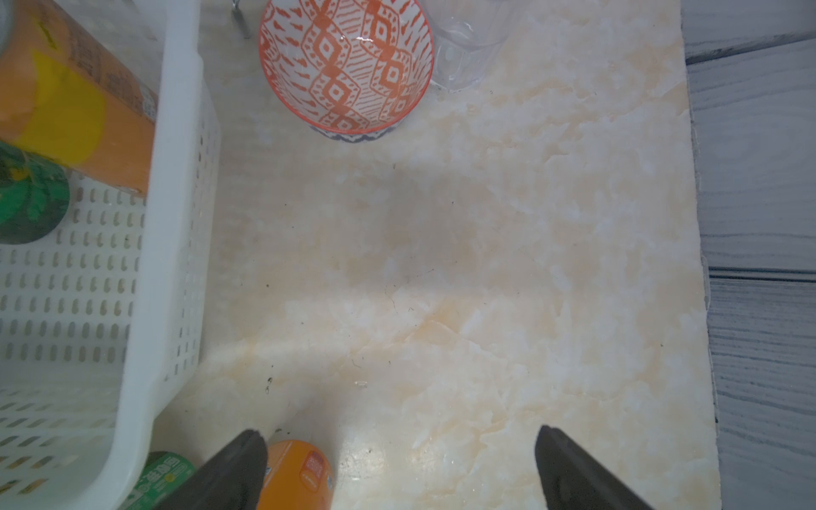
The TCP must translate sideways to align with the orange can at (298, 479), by 0.066 m left.
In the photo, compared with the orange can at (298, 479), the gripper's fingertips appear higher.
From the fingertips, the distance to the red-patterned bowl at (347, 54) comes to 0.257 m.
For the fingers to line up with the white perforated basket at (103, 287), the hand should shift 0.223 m left.
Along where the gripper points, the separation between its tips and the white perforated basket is 0.118 m.
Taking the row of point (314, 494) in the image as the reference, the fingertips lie above it.
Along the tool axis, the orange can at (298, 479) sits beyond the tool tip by 0.041 m.
